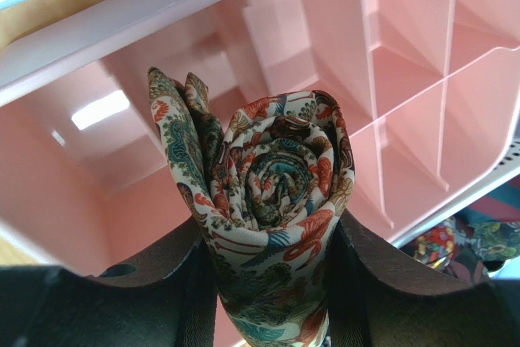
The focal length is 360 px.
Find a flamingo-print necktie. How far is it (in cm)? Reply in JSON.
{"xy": [263, 175], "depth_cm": 11.0}
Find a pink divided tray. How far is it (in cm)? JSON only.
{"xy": [397, 27], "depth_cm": 25.3}
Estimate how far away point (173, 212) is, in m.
0.232
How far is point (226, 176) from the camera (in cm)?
10.5
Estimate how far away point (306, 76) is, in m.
0.269
